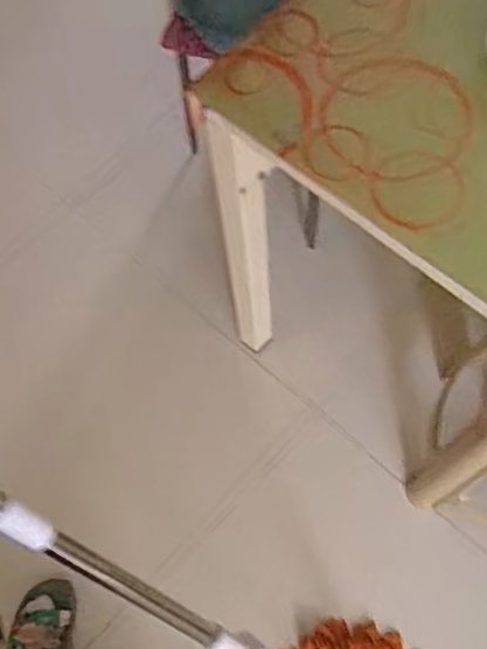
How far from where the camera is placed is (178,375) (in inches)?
60.45

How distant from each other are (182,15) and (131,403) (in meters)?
0.815

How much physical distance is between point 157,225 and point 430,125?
0.942 metres

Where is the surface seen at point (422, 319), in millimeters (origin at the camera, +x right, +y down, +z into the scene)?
(375, -9, 1367)

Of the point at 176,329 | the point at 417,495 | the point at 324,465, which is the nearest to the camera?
the point at 417,495

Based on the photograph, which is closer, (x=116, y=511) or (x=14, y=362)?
(x=116, y=511)

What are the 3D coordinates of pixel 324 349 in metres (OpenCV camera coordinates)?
(0.179, 0.058, 1.446)

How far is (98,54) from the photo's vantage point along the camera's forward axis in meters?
1.818

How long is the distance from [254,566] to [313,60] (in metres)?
1.004

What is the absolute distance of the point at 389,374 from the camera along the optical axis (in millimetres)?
1386

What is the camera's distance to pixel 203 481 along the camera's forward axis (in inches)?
56.94

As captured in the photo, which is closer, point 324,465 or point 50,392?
point 324,465

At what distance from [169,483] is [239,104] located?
907 millimetres

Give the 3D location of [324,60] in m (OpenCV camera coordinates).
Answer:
(0.097, -0.311, 0.806)

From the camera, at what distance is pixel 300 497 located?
4.496ft

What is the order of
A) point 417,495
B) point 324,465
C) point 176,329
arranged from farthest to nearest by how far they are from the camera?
point 176,329, point 324,465, point 417,495

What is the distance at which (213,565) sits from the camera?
1368mm

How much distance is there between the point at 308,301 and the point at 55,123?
88.6 cm

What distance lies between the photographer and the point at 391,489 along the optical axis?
4.342 ft

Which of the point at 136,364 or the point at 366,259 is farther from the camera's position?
the point at 136,364

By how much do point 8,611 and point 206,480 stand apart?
0.466 metres

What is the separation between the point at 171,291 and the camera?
61.49 inches

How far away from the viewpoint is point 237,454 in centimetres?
145.4
